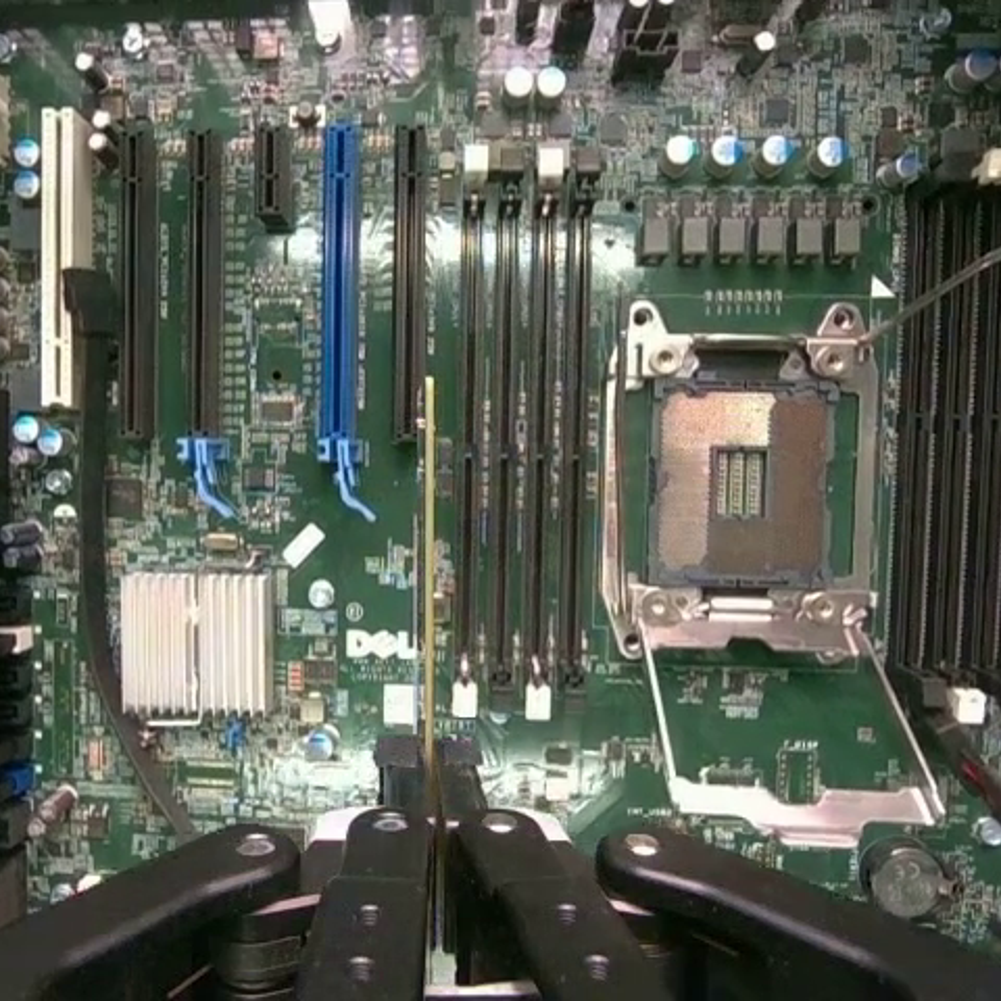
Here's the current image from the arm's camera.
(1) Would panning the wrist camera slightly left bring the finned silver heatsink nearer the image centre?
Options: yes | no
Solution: yes
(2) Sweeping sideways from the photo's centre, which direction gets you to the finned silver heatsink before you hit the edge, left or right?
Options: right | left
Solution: left
